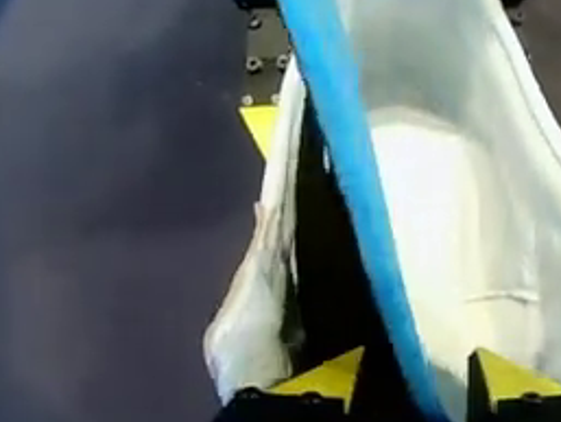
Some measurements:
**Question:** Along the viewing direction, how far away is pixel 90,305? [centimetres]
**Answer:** Approximately 21.9 centimetres

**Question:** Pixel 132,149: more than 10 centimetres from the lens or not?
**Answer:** Yes

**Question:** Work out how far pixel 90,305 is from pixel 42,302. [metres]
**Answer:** Approximately 0.035 metres

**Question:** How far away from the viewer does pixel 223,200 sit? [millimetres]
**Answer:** Approximately 221 millimetres

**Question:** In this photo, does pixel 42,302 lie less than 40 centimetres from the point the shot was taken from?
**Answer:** Yes

